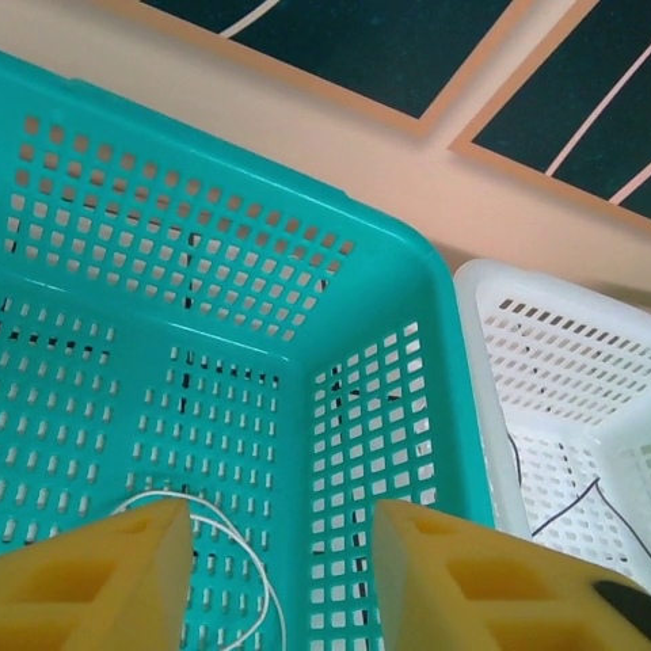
From the middle of the image, which direction, right or left, should a sideways sweep go so that it reaches the border having never met the teal basket at 103,305?

right

If each half of the frame held a separate inventory, which half's inventory, left or right, would contain the teal basket at 103,305?

left

